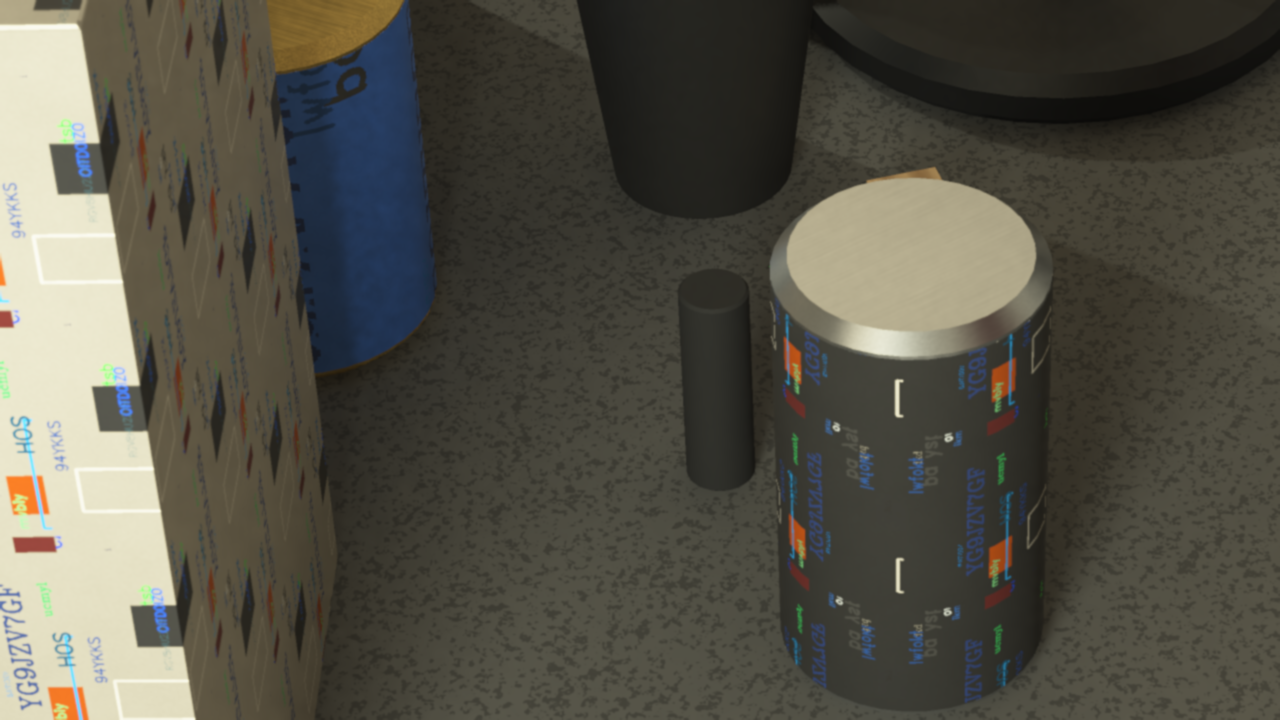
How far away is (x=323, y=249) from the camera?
3.419 feet

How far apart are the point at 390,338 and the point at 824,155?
0.495ft

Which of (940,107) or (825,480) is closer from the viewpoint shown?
(825,480)

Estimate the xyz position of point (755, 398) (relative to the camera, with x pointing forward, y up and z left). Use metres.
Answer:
(1.059, -0.010, -0.031)

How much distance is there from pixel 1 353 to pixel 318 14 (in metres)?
0.294

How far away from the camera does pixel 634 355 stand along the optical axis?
42.33 inches

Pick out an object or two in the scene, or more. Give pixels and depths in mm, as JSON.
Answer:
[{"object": "can", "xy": [911, 442], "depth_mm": 901}]

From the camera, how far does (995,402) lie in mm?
900

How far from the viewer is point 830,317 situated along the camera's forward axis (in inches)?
35.09

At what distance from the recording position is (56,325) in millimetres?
733

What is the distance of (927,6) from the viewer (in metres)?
1.167

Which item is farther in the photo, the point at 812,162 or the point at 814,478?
the point at 812,162

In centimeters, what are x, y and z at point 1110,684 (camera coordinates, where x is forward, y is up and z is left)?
(96.8, -8.1, -11.7)

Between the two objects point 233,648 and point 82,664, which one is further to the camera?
point 233,648

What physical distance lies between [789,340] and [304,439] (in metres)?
0.131

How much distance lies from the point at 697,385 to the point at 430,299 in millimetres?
110

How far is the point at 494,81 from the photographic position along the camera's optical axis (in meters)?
1.178

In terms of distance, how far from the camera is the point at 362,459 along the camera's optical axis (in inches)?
41.20
